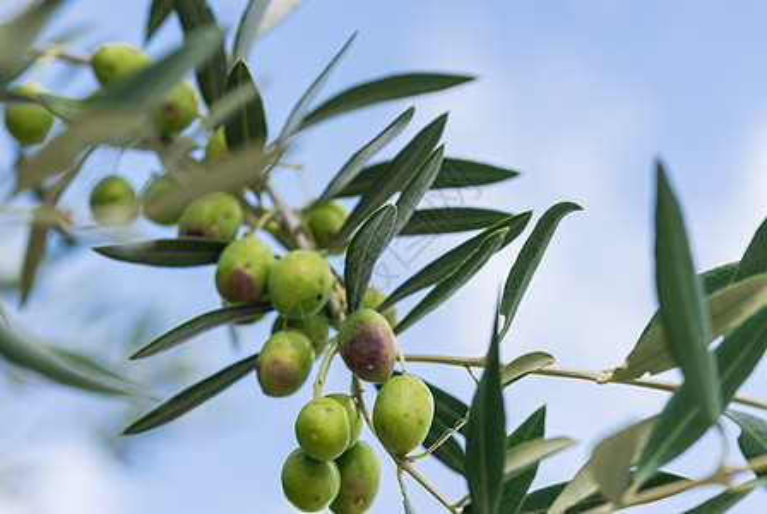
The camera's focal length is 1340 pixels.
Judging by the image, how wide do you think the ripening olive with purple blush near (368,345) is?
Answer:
From the image, the width of the ripening olive with purple blush near (368,345) is estimated at 1.5 cm.
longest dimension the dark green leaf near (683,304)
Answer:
The physical length of the dark green leaf near (683,304) comes to roughly 5.8 cm.
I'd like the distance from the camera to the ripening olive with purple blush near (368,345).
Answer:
The ripening olive with purple blush near (368,345) appears at a camera distance of 38.2 cm.
